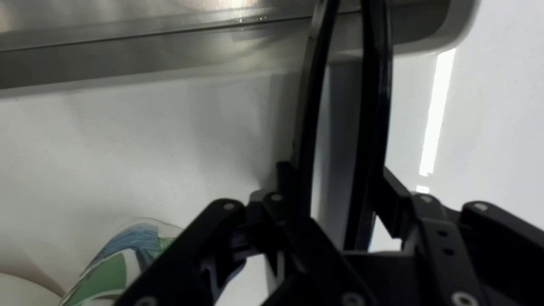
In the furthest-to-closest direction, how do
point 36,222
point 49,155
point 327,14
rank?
point 36,222, point 49,155, point 327,14

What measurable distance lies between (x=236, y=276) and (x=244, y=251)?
0.345 ft

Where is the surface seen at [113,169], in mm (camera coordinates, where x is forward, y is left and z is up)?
(162, 84, -8)

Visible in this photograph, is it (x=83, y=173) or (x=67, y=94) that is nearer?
(x=67, y=94)

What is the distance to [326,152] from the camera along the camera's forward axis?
0.165m

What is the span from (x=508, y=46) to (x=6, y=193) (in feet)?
0.850

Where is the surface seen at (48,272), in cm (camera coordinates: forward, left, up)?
(19.7, 14.3, -7.5)

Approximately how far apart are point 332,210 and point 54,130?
150 millimetres

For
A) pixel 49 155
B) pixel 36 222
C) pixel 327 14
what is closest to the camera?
pixel 327 14

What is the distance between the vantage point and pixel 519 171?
6.99 inches

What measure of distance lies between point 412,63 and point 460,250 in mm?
89

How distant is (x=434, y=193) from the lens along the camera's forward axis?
184mm

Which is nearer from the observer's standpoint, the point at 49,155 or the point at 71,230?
the point at 49,155

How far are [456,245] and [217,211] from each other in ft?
0.253

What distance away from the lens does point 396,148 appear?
0.548 ft

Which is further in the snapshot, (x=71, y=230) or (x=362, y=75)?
(x=71, y=230)

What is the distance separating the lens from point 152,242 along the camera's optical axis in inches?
6.59

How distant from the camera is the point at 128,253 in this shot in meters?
0.156

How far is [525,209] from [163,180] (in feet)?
0.713

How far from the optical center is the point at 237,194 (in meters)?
0.176

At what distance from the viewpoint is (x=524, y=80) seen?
150mm

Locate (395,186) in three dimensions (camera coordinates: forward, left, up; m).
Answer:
(0.143, -0.056, -0.015)

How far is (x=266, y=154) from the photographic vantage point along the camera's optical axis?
16.5 cm
